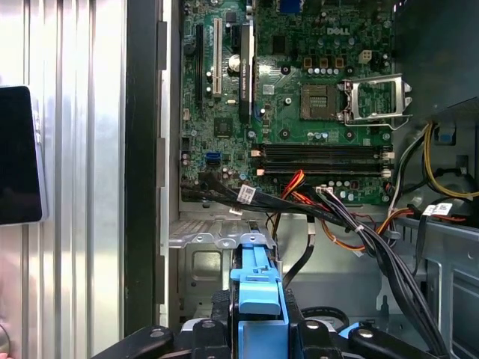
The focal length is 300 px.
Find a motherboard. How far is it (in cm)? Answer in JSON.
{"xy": [273, 96], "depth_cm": 34.3}
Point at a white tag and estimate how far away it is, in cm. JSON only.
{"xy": [247, 192], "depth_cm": 27.0}
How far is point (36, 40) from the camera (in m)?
0.36
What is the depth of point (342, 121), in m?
0.34
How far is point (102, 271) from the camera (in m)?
0.36
